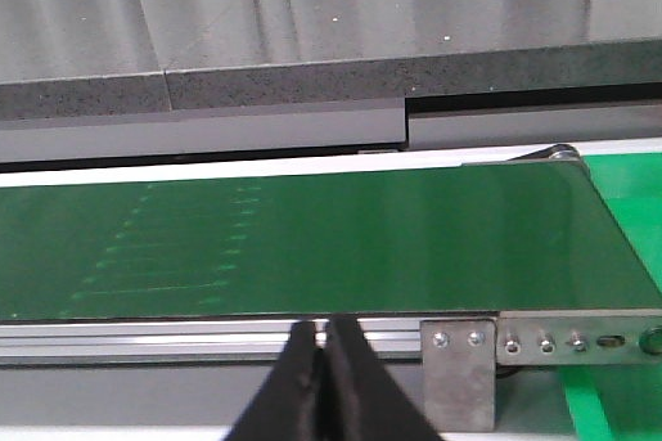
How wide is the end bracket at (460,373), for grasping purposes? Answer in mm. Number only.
33
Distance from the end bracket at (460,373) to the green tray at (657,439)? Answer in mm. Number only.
97
